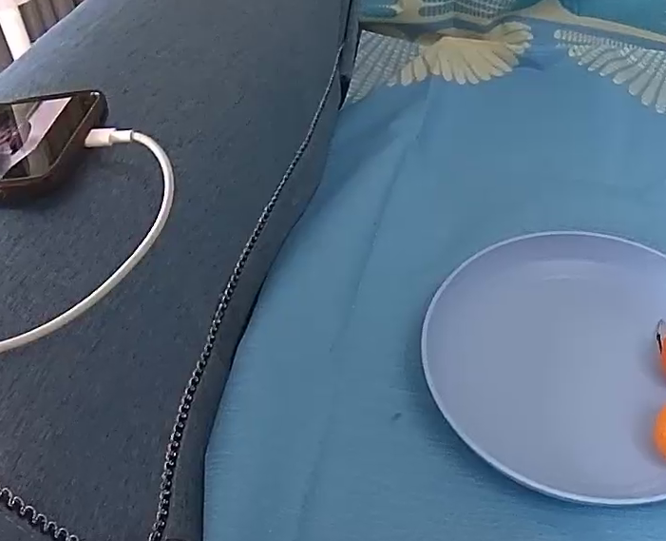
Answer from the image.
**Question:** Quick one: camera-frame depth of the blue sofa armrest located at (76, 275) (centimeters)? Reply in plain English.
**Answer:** I'd say 29.7 centimeters.

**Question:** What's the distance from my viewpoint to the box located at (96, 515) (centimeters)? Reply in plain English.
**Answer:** I can't find the box in this picture.

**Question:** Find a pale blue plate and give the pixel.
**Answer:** (532, 360)

